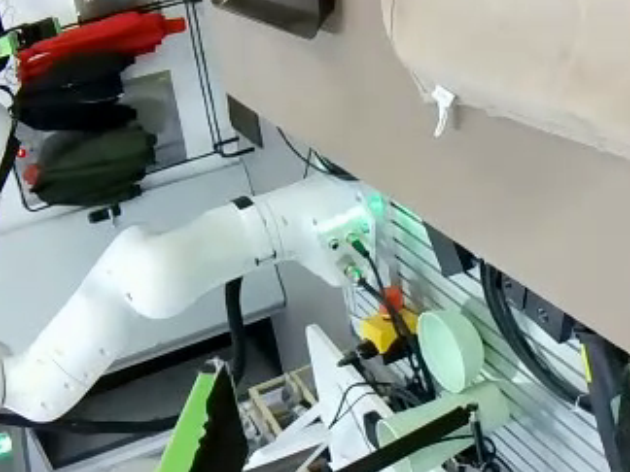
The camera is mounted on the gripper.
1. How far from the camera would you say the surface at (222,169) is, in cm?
Approximately 477.8 cm.
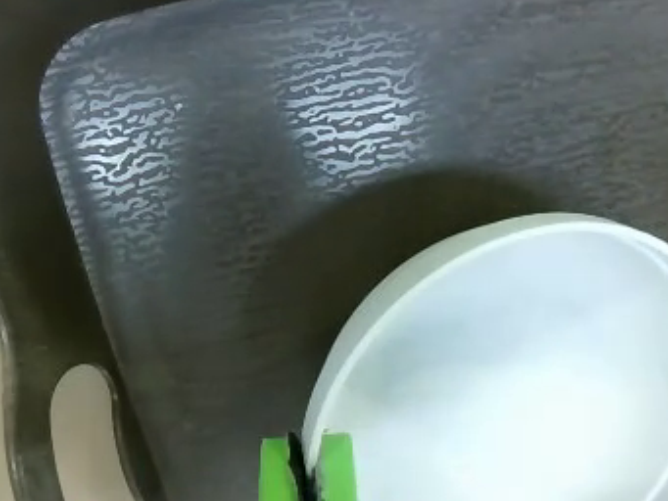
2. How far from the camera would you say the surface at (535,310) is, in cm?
Approximately 16.7 cm.
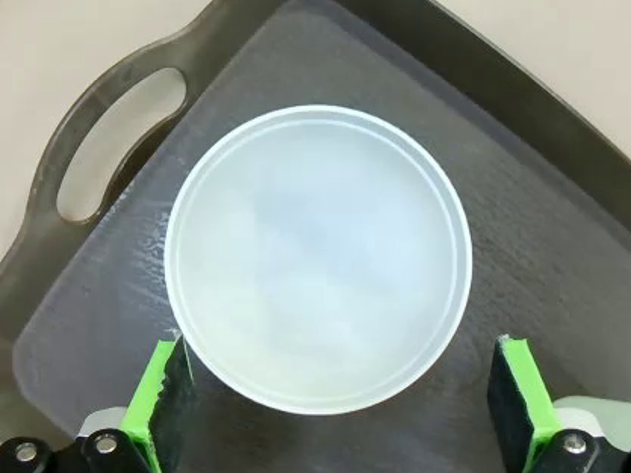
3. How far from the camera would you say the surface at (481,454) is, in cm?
Approximately 24.8 cm.
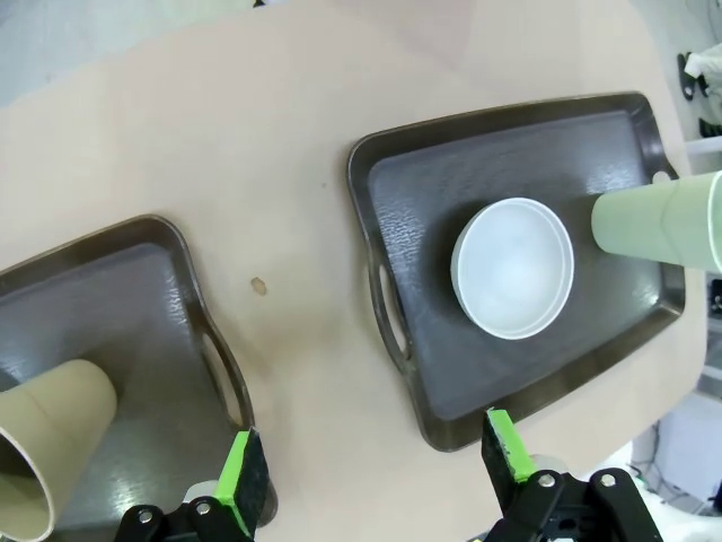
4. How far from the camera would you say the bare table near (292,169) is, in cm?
Approximately 32.5 cm.
